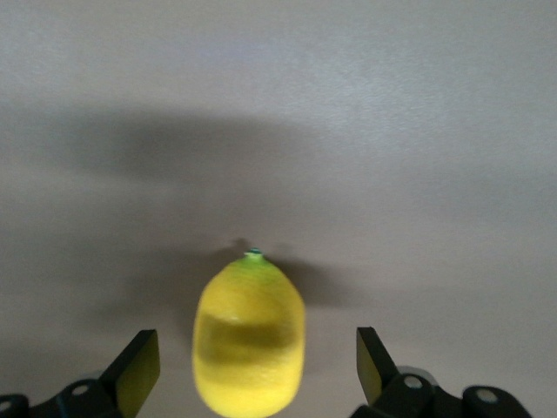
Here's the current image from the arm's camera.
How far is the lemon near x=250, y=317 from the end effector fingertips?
0.4 inches
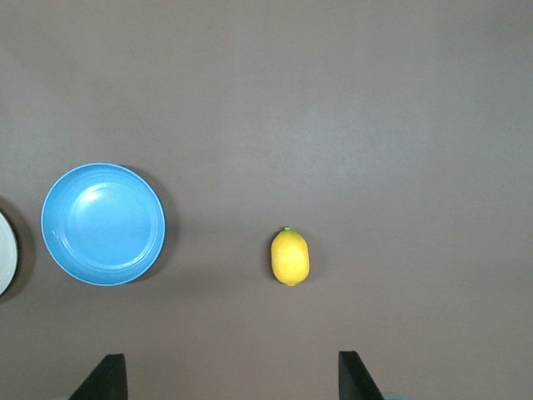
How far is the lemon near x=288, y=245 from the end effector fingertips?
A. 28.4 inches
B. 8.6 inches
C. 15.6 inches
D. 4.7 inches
C.
